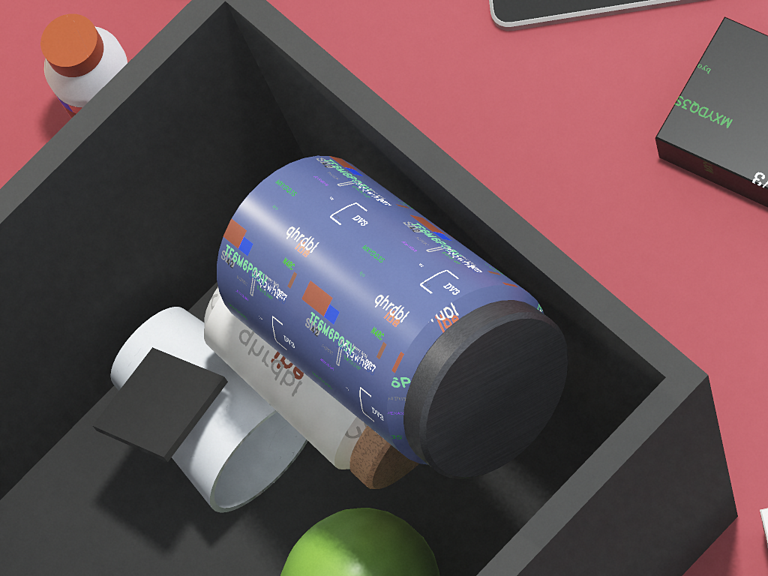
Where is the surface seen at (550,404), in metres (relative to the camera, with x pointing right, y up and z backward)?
(0.072, -0.050, -1.235)

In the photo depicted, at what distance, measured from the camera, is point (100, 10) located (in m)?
1.57

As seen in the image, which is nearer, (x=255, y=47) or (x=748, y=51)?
(x=255, y=47)

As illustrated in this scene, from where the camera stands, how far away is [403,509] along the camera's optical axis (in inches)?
56.61

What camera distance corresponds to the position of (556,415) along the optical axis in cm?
144.1

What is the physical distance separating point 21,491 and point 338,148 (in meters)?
0.26

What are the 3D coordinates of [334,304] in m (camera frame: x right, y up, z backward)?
(-0.021, -0.007, -1.224)

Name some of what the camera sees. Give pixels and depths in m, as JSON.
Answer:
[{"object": "jar", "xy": [392, 316], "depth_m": 1.202}]

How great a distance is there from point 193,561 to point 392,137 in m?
0.29

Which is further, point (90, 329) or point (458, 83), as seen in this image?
point (458, 83)

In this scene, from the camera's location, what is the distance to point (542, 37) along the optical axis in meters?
1.52

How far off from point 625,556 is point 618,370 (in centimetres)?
8.7

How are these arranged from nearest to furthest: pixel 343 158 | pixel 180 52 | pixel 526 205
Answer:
pixel 180 52, pixel 343 158, pixel 526 205

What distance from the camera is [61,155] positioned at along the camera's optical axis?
4.253 feet

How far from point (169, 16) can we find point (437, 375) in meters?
0.45

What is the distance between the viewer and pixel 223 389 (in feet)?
4.60

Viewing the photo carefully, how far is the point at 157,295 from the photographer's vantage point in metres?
1.46

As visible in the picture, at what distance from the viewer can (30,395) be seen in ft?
4.67
